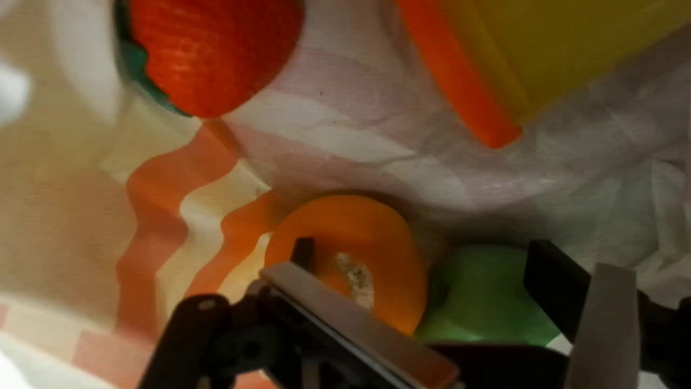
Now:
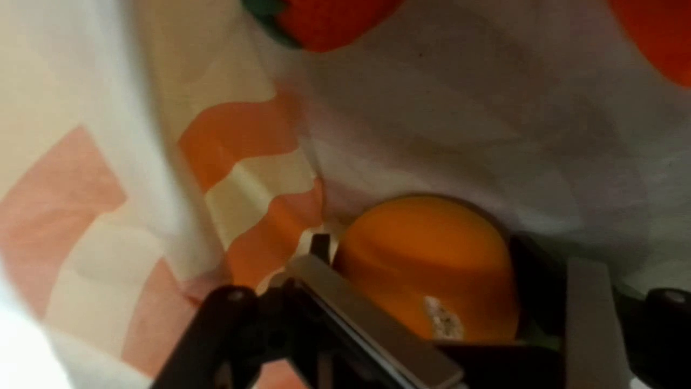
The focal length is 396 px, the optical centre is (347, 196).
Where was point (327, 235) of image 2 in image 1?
on the gripper
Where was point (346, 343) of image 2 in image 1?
on the gripper
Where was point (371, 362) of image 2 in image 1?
on the gripper
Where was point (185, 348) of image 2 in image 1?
on the gripper
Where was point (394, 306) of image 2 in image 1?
hidden
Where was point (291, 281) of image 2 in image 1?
on the gripper
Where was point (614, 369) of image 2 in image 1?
on the gripper
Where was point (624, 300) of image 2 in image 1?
on the gripper
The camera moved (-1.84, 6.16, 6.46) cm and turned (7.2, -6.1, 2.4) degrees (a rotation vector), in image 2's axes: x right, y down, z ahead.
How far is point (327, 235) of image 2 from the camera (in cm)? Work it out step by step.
Same point in image 1: it moves with the camera, so can't triangulate
Depth by eye: about 15.2 cm
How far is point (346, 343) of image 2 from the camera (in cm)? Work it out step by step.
Same point in image 1: it moves with the camera, so can't triangulate
Depth by eye: about 9.0 cm
